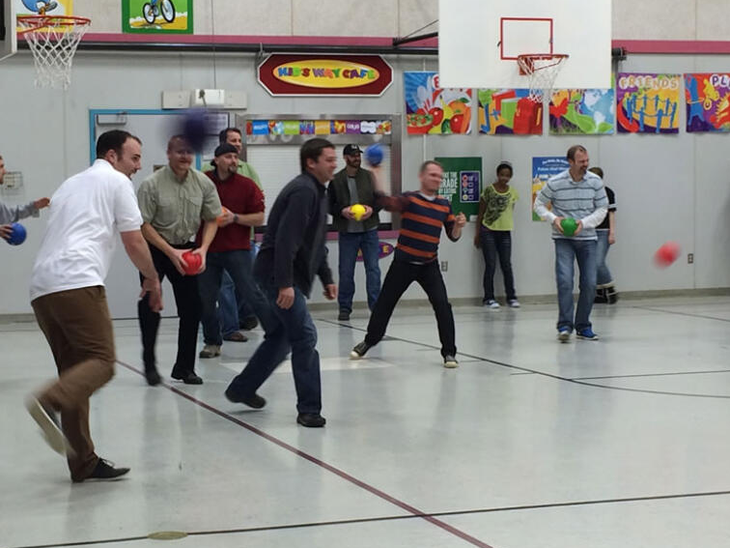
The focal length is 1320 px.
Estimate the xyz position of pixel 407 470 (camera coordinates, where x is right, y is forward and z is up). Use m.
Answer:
(0.23, 7.09, -1.05)

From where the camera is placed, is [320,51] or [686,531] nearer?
[686,531]

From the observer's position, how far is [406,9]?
17.0 meters

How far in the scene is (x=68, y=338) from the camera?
6806 mm

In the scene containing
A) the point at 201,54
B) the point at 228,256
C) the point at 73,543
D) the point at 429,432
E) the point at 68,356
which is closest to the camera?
the point at 73,543

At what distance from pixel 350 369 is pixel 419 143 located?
21.7 feet

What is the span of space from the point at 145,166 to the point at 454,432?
8838mm

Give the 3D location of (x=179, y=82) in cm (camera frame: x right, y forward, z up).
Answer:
(-228, 1620, 235)

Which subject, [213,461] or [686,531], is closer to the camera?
[686,531]

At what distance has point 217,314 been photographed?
12494 millimetres

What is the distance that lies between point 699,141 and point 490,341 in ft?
21.8

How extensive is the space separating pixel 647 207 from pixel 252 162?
5.51m

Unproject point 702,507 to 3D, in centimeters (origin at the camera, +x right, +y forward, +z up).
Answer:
(158, 622, -110)

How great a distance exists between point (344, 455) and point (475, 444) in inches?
32.8

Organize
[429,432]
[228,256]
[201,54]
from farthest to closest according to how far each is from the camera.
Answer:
[201,54] → [228,256] → [429,432]

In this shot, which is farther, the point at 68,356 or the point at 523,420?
the point at 523,420

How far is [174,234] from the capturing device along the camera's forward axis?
34.1 ft

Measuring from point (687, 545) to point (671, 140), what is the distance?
13263mm

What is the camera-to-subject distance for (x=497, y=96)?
683 inches

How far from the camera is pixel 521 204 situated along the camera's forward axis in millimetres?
17620

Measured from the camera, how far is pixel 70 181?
6.94m

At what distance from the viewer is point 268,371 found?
877cm

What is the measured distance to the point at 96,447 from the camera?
7771mm
